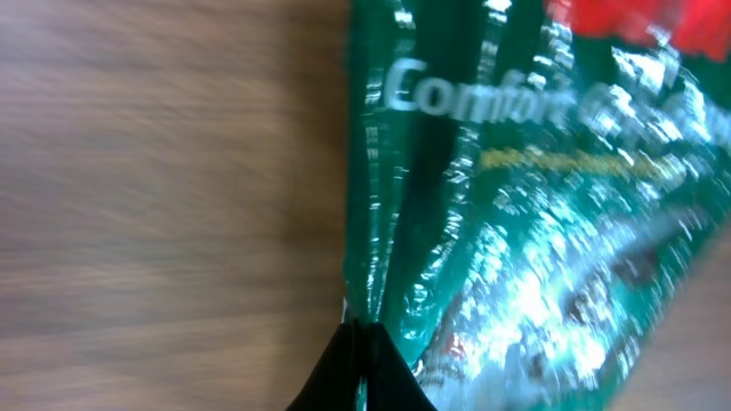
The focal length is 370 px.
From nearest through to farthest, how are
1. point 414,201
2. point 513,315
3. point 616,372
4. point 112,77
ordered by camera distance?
point 112,77, point 414,201, point 513,315, point 616,372

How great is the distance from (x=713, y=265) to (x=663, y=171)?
7.9 centimetres

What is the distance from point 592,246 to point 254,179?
10.8 centimetres

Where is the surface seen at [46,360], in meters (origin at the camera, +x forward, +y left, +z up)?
(0.098, 0.085, -0.042)

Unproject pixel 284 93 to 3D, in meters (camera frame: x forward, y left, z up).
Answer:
(0.083, 0.017, 0.025)

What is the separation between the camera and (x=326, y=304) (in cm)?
11.3

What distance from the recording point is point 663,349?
17.6 cm

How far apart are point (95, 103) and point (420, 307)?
96 millimetres

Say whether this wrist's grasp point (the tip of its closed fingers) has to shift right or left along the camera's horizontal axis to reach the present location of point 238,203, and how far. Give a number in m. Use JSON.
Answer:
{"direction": "left", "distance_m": 0.030}

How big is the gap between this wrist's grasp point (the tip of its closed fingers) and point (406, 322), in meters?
0.022

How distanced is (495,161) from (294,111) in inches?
2.08

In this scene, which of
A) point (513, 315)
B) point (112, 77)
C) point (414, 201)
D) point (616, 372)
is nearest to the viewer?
point (112, 77)

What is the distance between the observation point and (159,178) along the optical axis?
0.084m

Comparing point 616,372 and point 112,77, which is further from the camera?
point 616,372

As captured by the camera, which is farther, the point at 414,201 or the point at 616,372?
the point at 616,372

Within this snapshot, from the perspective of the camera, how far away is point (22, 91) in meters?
0.071

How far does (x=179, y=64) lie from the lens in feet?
0.247

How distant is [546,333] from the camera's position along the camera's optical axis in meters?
0.135

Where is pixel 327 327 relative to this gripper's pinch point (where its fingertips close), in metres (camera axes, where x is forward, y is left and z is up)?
(0.022, 0.011, -0.004)

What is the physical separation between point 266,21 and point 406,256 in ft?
0.218

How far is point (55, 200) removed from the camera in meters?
0.081

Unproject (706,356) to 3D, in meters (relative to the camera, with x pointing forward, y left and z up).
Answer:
(0.189, -0.177, -0.078)

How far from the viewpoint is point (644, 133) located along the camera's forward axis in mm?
102

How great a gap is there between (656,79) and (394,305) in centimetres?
9.2

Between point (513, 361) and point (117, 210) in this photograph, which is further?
point (513, 361)

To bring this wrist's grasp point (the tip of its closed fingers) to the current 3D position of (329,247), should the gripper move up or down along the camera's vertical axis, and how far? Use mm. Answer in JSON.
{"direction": "up", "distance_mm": 23}

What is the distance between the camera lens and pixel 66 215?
0.083 meters
